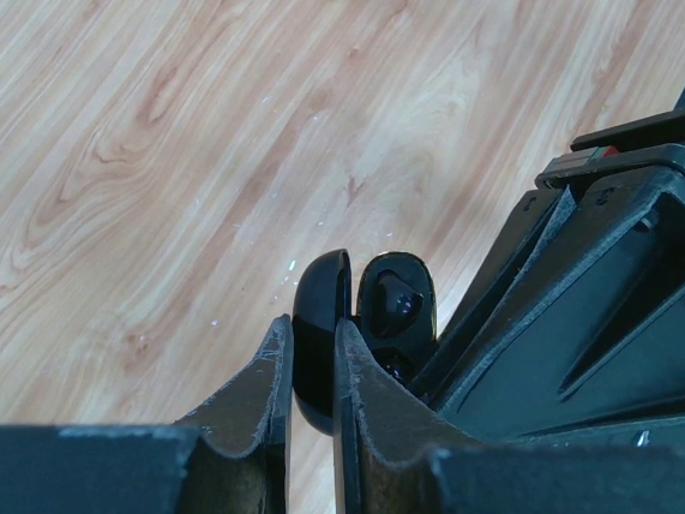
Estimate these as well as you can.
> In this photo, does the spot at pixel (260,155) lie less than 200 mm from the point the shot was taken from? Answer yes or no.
no
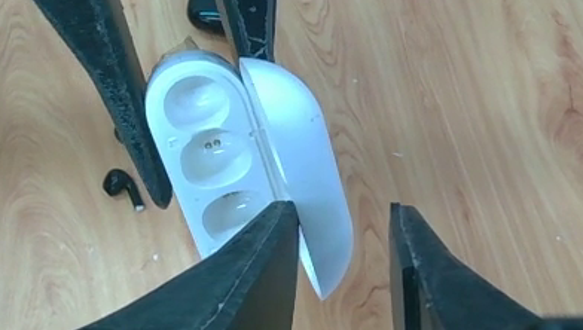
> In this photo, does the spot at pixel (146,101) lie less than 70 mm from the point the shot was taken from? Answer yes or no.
no
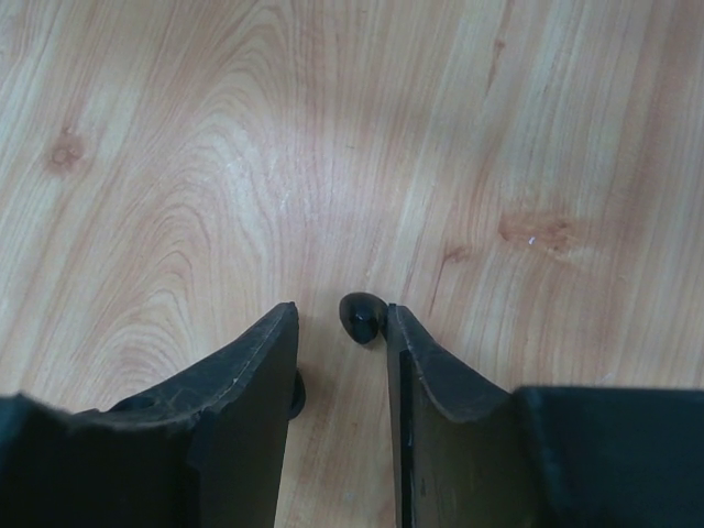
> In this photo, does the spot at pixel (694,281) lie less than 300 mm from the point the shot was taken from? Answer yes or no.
yes
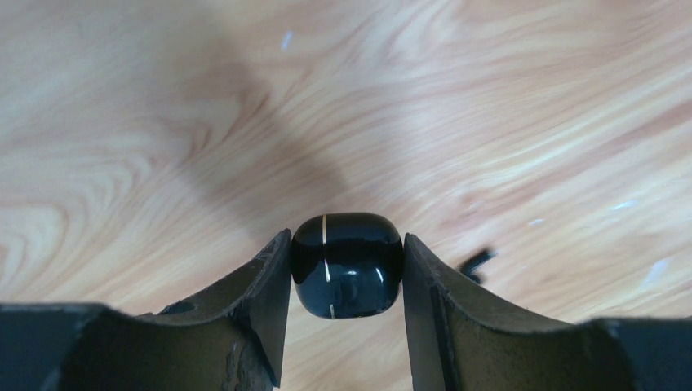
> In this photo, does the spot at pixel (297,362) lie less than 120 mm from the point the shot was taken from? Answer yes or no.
no
